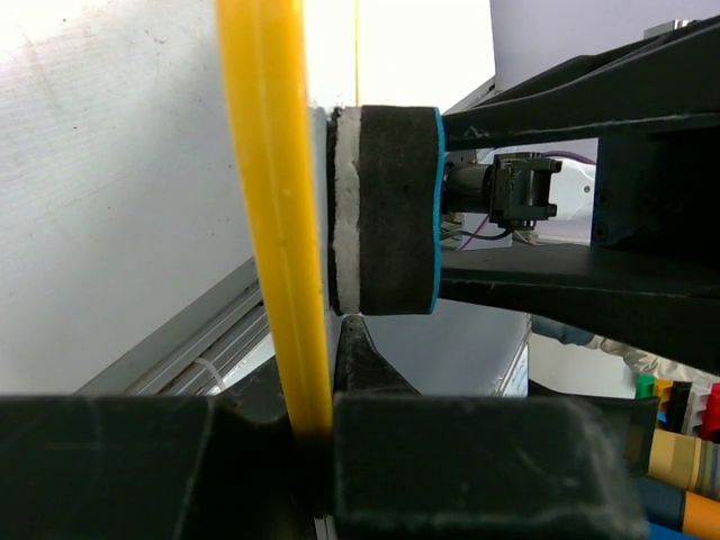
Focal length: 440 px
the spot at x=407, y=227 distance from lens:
7.8 centimeters
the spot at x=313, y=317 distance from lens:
5.3 centimeters
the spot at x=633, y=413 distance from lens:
144.3 centimeters
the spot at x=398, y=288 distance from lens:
8.1 centimeters
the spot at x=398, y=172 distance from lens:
7.6 centimeters
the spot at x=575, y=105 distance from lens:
8.4 centimeters
